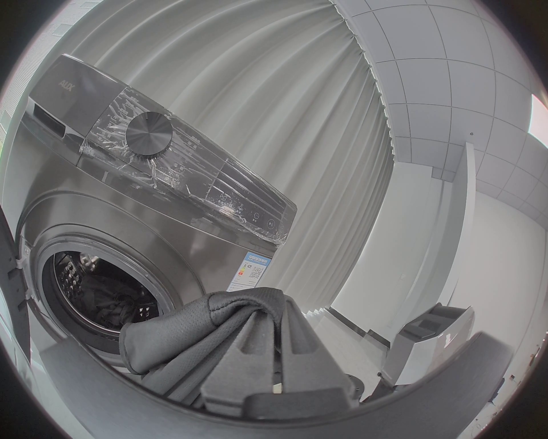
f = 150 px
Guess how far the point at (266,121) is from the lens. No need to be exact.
661 mm
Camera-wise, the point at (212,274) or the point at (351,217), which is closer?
The point at (212,274)
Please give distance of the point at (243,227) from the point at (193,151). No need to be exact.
139 mm
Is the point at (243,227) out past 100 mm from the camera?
Yep
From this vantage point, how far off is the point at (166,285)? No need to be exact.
209 mm
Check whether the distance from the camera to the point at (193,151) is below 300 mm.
Yep
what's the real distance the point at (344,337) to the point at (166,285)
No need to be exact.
2101 mm
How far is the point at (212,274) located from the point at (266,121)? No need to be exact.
724 mm
